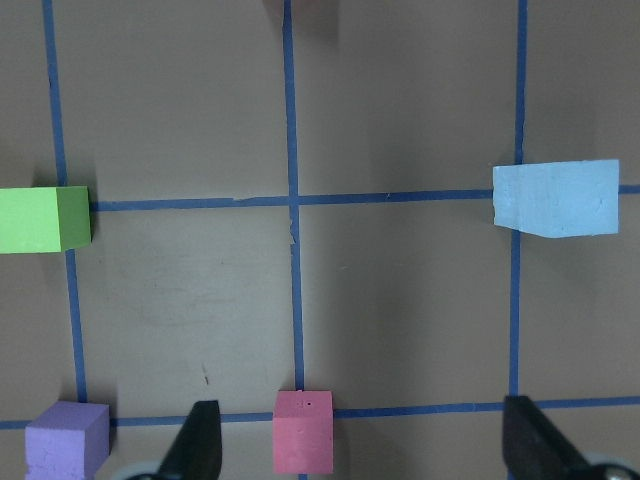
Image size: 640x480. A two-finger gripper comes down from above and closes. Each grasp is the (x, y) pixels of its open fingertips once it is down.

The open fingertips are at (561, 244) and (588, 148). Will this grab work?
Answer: Yes

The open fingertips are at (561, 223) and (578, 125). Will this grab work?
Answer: No

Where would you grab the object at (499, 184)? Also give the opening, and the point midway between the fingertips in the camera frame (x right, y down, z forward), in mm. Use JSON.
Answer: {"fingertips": [[558, 247], [569, 148]], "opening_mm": 87, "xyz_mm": [213, -38, 409]}

